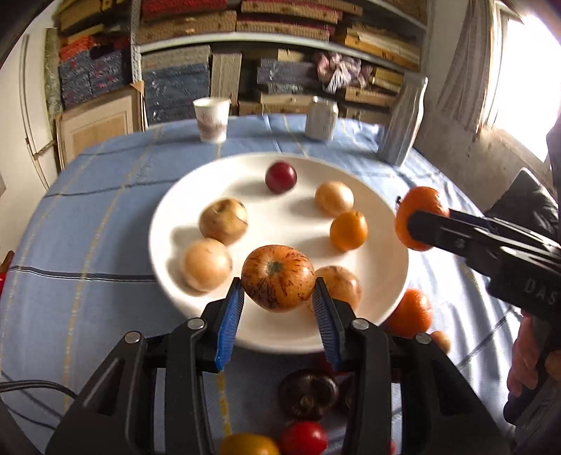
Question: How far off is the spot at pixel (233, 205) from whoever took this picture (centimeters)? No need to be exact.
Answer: approximately 19 centimeters

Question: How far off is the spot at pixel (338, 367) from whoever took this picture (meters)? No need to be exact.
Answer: approximately 0.07 meters

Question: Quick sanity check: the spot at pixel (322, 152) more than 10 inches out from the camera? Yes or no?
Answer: yes

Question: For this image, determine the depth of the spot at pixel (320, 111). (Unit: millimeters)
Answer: approximately 383 millimeters

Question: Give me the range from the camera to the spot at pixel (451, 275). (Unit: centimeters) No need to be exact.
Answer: approximately 21 centimeters

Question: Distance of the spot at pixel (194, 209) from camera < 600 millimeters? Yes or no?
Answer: yes

